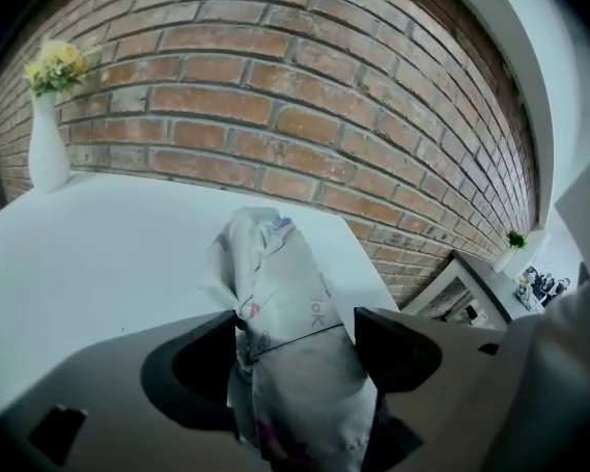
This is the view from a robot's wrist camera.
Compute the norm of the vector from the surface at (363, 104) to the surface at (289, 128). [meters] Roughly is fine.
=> About 0.14 m.
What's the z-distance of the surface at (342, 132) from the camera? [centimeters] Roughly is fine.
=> About 25 cm.
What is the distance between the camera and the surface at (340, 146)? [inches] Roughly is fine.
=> About 10 in.
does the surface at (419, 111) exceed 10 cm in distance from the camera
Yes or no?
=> Yes.
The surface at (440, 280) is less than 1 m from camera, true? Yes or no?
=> Yes.
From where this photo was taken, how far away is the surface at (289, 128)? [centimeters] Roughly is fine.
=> About 24 cm.
